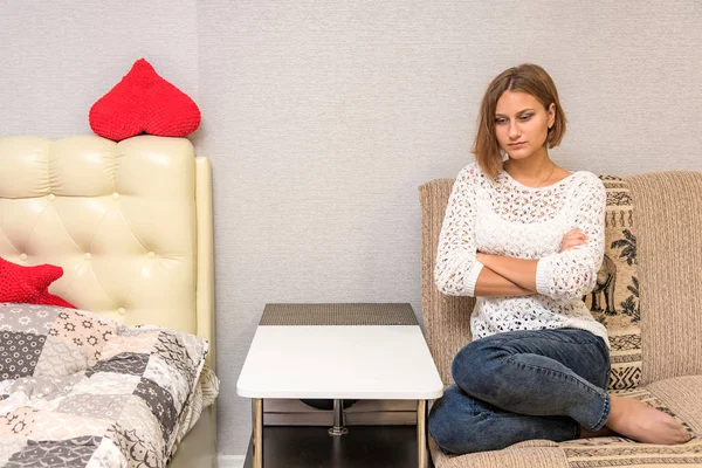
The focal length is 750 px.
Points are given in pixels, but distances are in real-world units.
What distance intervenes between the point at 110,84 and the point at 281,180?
0.58 metres

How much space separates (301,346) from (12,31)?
4.23ft

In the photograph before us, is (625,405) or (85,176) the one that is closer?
(625,405)

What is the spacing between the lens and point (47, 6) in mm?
2203

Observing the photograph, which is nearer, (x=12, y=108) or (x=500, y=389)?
(x=500, y=389)

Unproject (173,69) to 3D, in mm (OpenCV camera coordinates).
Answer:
(-526, -487, 2238)

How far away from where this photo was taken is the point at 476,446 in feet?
5.46

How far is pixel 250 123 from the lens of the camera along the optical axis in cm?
226

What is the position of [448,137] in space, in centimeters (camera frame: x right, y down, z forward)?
(29, -29, 226)

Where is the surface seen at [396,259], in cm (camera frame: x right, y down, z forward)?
(14, 8, 231)

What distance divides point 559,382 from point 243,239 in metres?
1.07

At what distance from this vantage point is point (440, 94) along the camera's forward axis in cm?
224

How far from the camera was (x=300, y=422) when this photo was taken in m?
2.21

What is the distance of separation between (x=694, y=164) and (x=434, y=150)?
2.62 ft

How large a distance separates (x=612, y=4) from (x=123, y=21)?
1.44 meters

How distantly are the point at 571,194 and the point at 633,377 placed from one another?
0.53 meters

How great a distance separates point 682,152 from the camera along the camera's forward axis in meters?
2.30

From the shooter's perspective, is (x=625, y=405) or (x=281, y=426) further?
(x=281, y=426)

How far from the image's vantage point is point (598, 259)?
1.79 meters

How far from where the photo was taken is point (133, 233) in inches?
84.5

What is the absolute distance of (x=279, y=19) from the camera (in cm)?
222
